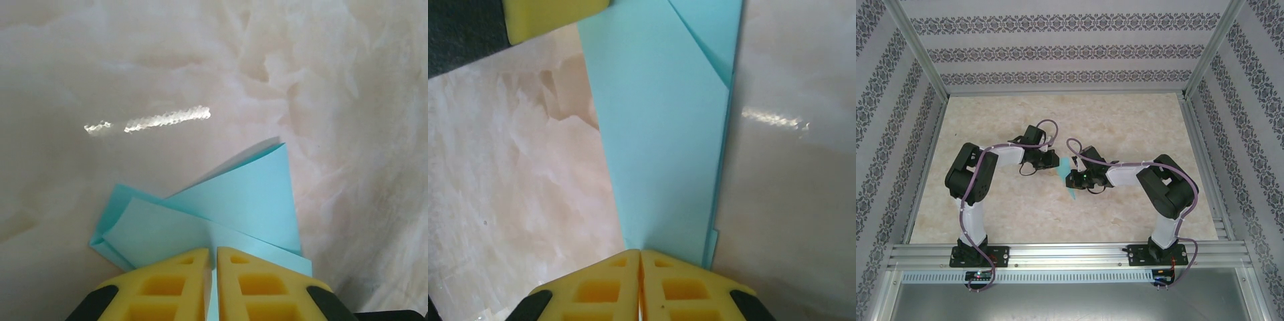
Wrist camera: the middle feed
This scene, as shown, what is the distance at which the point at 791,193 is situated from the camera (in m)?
0.06

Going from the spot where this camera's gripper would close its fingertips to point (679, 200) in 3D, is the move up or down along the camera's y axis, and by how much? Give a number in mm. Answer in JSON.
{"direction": "up", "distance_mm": 24}

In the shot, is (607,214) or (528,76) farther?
(528,76)

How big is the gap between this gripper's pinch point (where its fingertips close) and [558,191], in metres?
0.05

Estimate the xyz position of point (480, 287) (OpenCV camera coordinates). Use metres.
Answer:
(-0.120, 0.092, 0.192)

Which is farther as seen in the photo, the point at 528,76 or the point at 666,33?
the point at 528,76

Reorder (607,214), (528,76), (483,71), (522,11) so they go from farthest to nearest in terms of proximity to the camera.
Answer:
(483,71) → (528,76) → (607,214) → (522,11)

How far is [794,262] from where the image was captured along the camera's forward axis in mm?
62

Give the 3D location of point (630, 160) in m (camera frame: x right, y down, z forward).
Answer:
(-0.004, -0.001, 0.089)

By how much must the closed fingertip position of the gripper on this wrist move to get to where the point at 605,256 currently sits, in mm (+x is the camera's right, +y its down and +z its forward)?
(-15, 1, 10)

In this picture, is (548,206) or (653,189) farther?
(548,206)

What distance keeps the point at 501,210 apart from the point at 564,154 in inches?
2.93

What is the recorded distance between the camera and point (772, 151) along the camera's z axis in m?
0.06

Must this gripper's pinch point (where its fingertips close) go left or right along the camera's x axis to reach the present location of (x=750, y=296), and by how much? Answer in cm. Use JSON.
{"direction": "right", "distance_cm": 2.4}

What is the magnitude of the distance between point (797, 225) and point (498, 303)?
0.629ft

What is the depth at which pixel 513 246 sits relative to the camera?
0.15 meters

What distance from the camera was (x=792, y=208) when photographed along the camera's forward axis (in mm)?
61

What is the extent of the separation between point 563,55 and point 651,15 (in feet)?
0.14

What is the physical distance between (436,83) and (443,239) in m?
0.14

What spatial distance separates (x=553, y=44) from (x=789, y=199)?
101 mm

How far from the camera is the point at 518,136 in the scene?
0.13m

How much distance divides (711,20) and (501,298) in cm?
19.7

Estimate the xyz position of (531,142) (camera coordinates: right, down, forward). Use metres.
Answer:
(-0.053, -0.010, 0.126)

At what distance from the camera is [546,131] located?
4.60 inches

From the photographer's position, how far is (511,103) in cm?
13.2

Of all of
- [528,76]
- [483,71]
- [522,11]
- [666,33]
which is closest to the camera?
[522,11]

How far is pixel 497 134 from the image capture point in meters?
0.15
